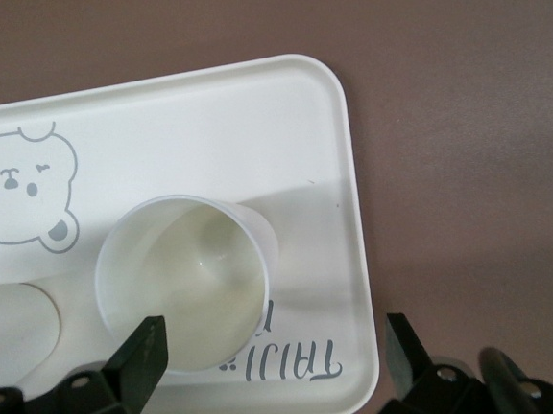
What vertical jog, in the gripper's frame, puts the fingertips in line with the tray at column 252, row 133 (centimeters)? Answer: Up 8.4 cm
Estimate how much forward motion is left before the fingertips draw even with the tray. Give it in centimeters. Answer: 8.0 cm
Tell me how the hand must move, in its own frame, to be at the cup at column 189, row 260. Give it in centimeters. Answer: Left 5.8 cm, up 0.4 cm, forward 7.2 cm
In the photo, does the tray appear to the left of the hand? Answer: Yep
